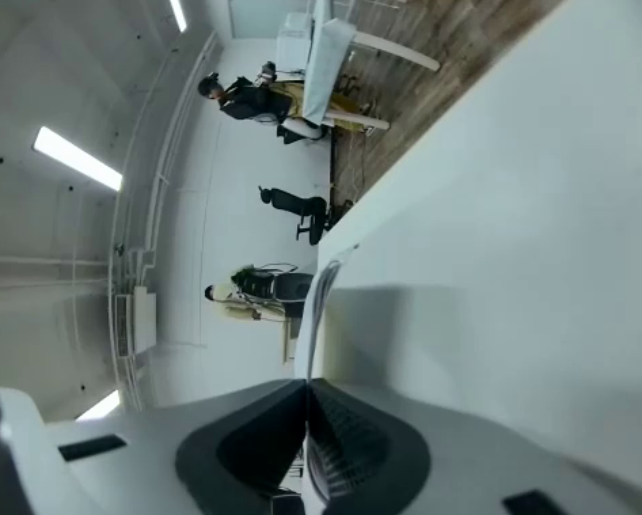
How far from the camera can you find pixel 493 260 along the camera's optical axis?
0.239 feet

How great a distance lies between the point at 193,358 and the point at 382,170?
3.784m

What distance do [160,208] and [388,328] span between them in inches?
139.96

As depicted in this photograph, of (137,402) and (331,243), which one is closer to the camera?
(331,243)

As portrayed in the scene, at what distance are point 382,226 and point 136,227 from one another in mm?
3692

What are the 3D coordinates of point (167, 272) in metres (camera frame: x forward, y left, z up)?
(2.873, 2.530, -0.202)

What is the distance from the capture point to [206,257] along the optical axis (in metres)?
3.038

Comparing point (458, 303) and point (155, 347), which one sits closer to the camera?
point (458, 303)

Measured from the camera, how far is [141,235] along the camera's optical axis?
247.5cm

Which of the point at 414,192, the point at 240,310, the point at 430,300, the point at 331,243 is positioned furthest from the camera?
the point at 240,310

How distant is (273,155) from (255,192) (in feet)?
2.421

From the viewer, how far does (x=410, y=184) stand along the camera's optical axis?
0.456ft

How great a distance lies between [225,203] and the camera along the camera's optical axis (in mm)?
3163

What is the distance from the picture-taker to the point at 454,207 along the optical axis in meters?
0.098

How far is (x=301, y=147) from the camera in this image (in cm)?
345.5

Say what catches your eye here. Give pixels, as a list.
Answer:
- thin leaf (321, 298)

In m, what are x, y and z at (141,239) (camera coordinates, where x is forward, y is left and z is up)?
(2.464, 2.678, 0.326)

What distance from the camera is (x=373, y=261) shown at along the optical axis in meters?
0.189
